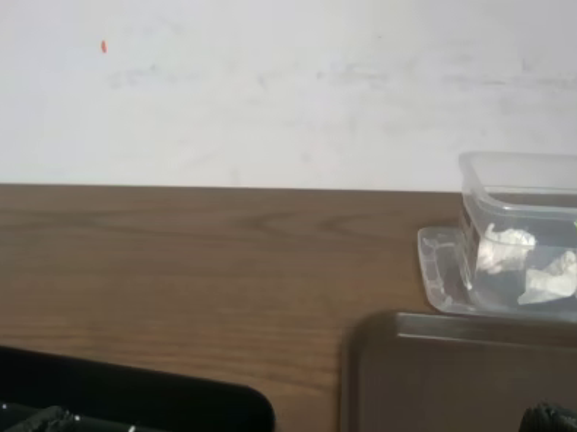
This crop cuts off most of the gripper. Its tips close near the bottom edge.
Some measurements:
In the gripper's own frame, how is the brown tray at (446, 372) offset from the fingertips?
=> Right 10.6 centimetres, down 14.8 centimetres, forward 20.0 centimetres.
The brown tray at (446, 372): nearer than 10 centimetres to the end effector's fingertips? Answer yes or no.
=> No.
